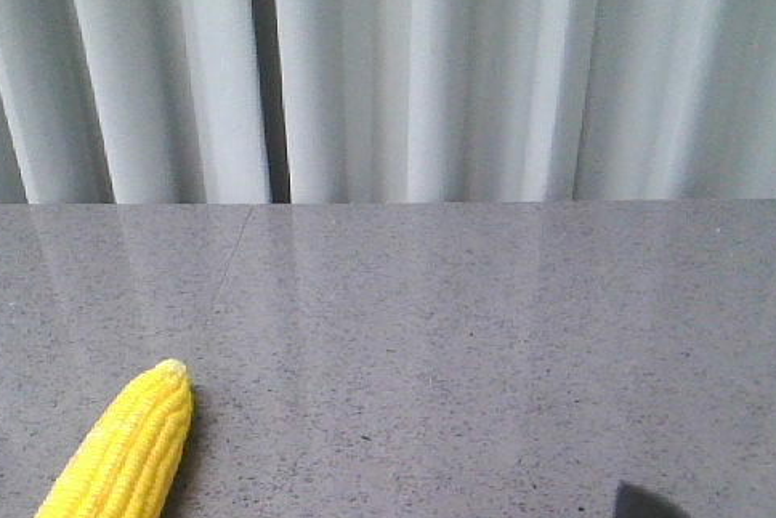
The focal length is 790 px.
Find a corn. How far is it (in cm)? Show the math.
Position in the image: (113, 486)
Opposite edges: (74, 454), (167, 493)
Apparent size = √((167 − 74)² + (493 − 454)²) = 101 px
Real size ≈ 4.8 cm
Depth = focal length × real size ÷ apparent size = 790 × 4.8 ÷ 101 = 37.5 cm
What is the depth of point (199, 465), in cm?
44.5
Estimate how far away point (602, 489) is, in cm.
42.1
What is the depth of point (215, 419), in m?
0.480
